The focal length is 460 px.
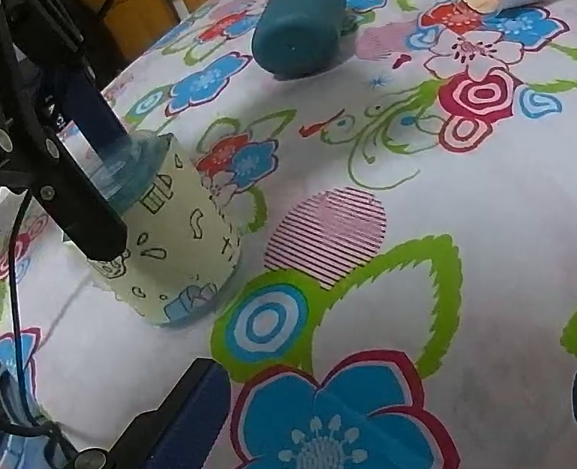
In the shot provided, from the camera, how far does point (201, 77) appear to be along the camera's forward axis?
41.3 cm

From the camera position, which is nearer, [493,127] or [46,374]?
[493,127]

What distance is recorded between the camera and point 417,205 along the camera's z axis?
0.660 ft

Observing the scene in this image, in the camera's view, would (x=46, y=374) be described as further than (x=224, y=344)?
Yes

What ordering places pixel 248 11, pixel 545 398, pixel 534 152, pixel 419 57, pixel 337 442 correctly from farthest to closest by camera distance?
pixel 248 11 > pixel 419 57 > pixel 534 152 > pixel 337 442 > pixel 545 398

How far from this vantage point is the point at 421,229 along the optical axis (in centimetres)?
19.1

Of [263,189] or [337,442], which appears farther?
[263,189]

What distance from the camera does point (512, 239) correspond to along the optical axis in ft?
0.551

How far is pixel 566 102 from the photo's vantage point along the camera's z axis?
0.674ft

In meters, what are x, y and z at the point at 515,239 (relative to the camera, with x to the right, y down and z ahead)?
(0.090, 0.002, 0.168)

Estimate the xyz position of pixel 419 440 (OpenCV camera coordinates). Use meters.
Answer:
(0.040, 0.067, 0.134)

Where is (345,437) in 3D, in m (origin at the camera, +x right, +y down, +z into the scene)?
(0.017, 0.069, 0.146)

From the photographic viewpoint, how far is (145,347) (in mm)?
215

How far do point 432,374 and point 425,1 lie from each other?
33.3 cm

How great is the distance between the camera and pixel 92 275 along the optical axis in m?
0.275

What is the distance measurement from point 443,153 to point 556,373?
0.125 meters

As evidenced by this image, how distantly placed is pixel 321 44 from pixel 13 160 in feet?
0.782

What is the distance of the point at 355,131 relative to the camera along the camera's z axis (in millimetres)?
257

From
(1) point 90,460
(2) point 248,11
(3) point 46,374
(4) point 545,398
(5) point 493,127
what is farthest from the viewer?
(2) point 248,11

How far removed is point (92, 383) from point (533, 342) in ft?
0.670

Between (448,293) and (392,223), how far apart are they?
4.6cm

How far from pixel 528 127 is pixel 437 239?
0.082 meters

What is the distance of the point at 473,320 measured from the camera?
154 millimetres
